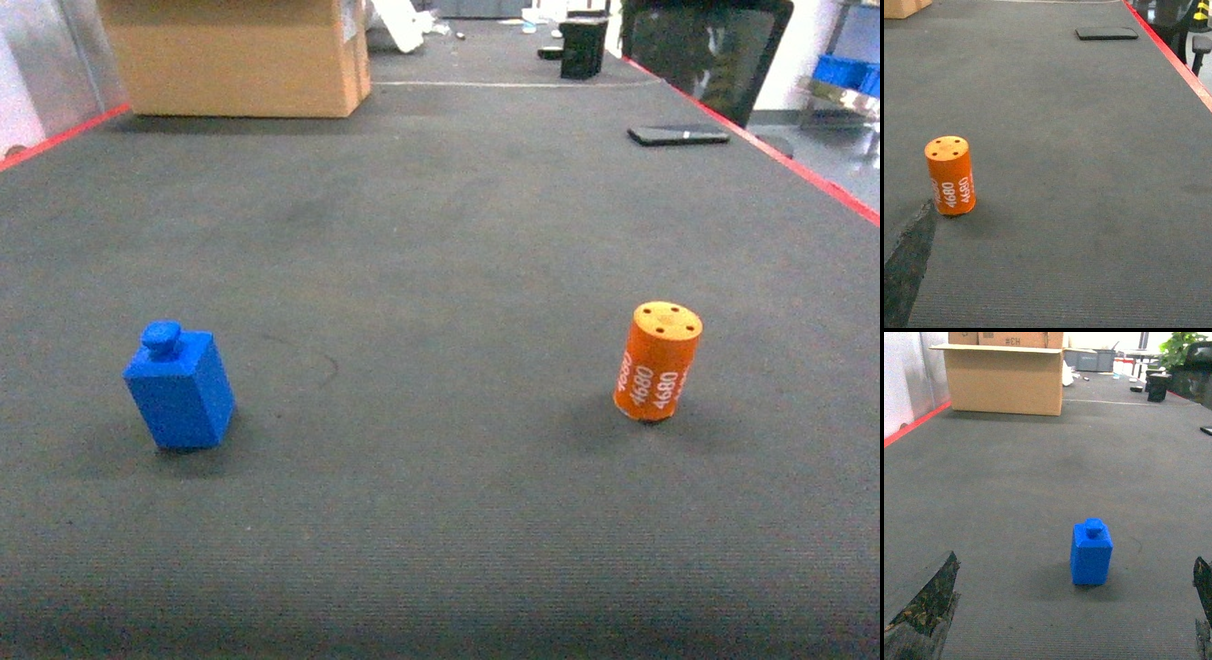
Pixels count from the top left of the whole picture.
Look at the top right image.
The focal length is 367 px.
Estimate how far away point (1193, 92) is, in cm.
72.7
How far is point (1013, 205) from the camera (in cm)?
42.5
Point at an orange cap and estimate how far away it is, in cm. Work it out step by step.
Pixel: (950, 176)
Opposite edges: (944, 136), (956, 216)
Apparent size = √((956 - 944)² + (216 - 136)²) = 81 px
Actual size ≈ 8.8 cm
Depth = focal length · actual size / apparent size = 367 · 8.8 / 81 = 39.9 cm
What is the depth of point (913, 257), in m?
0.09
